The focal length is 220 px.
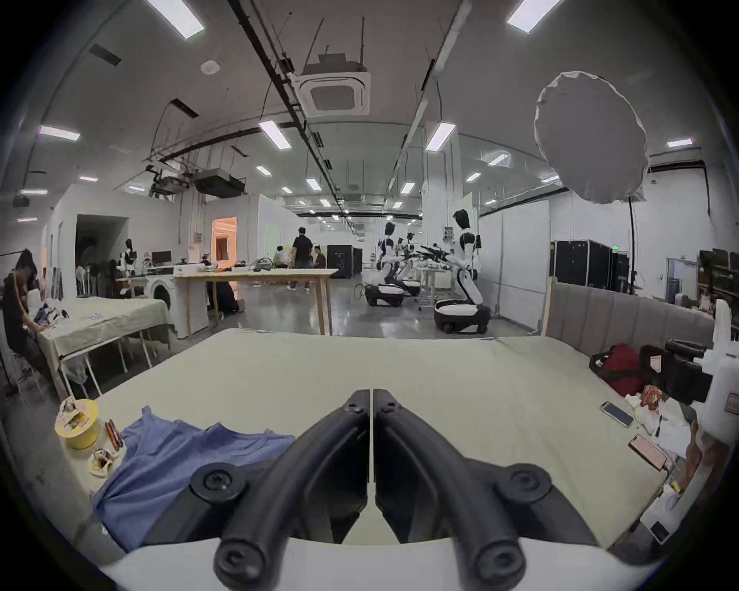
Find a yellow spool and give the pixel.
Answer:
[81,426]

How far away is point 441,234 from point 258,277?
16.697 feet

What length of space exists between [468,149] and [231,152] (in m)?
8.10

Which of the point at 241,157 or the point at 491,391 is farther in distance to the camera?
the point at 241,157

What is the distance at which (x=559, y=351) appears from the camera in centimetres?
83.4

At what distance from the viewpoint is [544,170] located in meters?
5.61

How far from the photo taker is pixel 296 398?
0.59 m

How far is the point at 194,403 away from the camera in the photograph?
18.18 inches

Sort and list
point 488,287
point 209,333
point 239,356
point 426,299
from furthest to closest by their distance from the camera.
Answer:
point 426,299 > point 488,287 > point 209,333 > point 239,356

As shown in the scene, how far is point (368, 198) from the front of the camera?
8.28 metres

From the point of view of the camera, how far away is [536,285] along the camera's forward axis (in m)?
2.35

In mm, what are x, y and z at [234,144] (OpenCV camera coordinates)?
(-4627, -5188, 5364)

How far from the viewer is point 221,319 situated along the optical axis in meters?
2.81

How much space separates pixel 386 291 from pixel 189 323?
3060 millimetres

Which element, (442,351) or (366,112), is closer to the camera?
(442,351)

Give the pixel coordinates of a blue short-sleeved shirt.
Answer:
(168, 459)

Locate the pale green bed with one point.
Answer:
(459, 383)

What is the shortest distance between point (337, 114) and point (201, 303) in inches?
132.84

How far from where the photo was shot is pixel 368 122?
5109mm

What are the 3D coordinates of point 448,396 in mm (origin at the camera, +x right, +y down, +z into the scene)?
(245, 313, 610)
